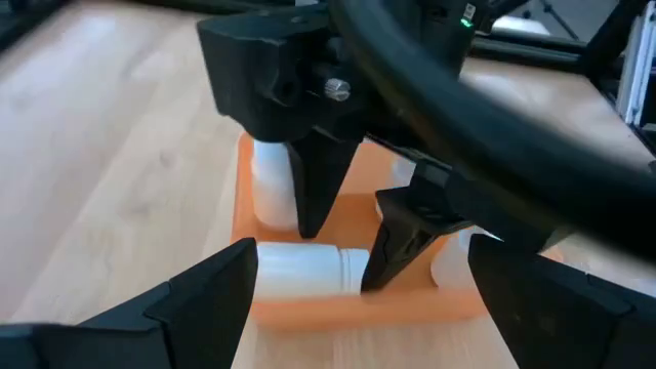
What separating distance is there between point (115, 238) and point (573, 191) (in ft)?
0.855

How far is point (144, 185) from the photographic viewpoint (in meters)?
0.261

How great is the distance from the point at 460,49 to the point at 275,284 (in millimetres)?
158

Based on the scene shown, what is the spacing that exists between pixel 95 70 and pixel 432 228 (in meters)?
0.381

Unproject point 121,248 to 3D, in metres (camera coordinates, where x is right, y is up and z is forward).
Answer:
(-0.143, -0.041, 0.225)

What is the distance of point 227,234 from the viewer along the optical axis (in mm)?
244

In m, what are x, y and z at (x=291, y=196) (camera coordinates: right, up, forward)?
(-0.026, -0.006, 0.222)

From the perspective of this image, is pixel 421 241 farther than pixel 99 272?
No

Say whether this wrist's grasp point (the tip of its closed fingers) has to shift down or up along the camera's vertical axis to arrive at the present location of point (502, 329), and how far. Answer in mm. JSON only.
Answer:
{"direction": "down", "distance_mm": 20}

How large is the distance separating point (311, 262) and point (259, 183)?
2.39 inches

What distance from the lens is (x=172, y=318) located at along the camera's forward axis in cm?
6.0

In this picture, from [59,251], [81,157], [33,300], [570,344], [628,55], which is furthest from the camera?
[628,55]

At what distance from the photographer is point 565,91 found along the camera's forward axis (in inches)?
17.76

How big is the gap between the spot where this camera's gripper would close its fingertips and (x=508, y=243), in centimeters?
4.3

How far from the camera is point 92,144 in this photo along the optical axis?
0.280 meters

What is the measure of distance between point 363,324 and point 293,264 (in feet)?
0.203

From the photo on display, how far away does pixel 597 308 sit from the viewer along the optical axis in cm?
6.1

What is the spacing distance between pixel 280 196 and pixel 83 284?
13.5cm

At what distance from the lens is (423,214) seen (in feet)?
0.414

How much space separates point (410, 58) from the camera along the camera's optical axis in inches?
2.66

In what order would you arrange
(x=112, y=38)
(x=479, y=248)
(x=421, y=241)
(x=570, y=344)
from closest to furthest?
(x=570, y=344) < (x=479, y=248) < (x=421, y=241) < (x=112, y=38)

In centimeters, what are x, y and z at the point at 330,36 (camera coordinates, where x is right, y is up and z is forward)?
(0.0, 4.2, 9.2)

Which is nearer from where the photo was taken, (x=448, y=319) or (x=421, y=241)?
(x=421, y=241)

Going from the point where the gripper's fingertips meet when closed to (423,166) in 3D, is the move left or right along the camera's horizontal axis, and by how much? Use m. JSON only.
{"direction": "right", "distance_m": 0.026}

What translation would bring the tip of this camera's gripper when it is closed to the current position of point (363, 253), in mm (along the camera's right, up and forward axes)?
(11, -24, 108)

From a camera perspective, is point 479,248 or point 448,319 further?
point 448,319

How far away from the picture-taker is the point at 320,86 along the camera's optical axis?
0.320 feet
